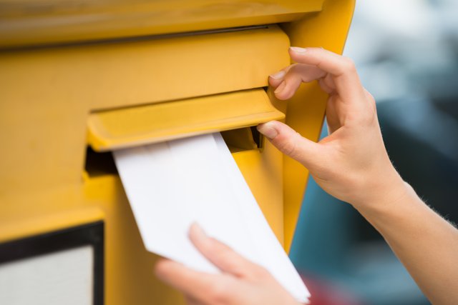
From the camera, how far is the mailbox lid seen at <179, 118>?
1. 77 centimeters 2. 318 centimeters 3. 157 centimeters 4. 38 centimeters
1

